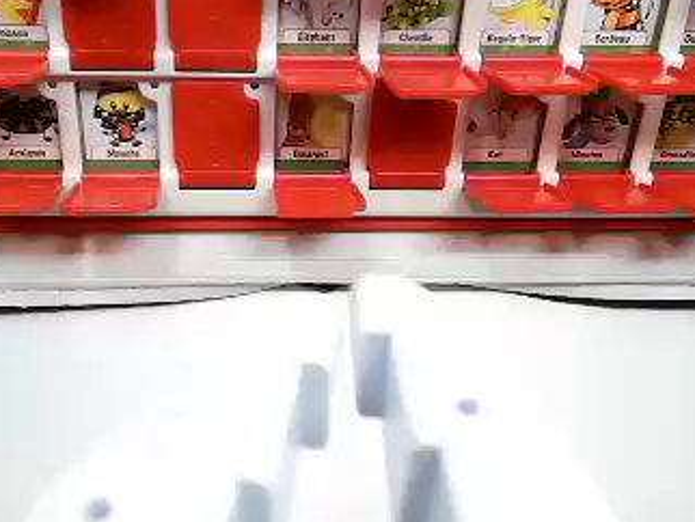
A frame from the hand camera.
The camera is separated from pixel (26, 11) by 21.7 centimeters.
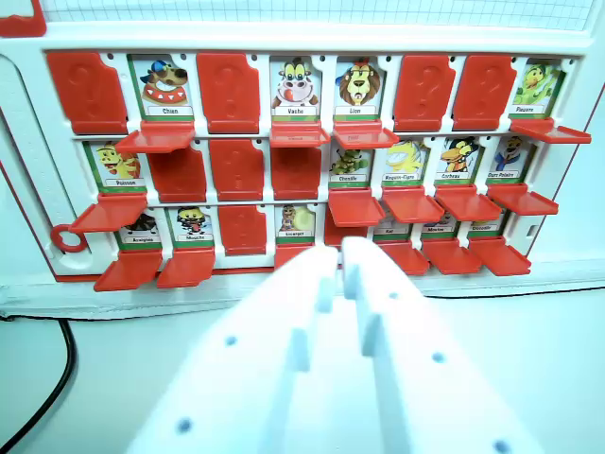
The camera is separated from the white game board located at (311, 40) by 14.8 centimeters.
